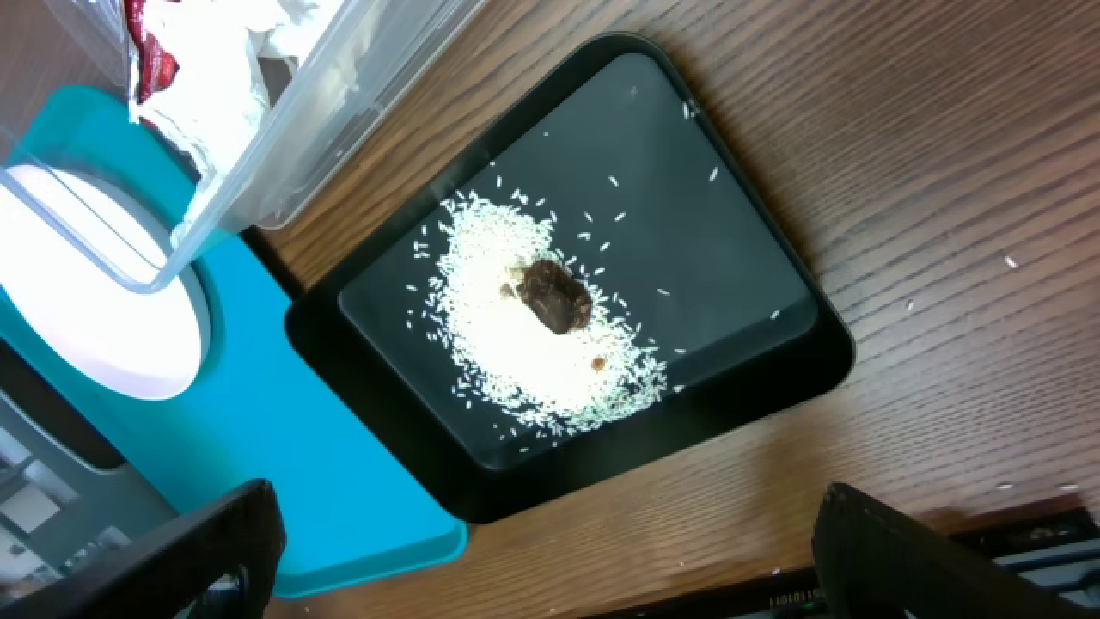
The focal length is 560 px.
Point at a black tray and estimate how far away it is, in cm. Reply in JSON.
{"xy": [609, 121], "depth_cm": 26.3}
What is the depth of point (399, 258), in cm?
33.4
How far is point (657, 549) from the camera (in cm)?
39.0
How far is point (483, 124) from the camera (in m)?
0.284
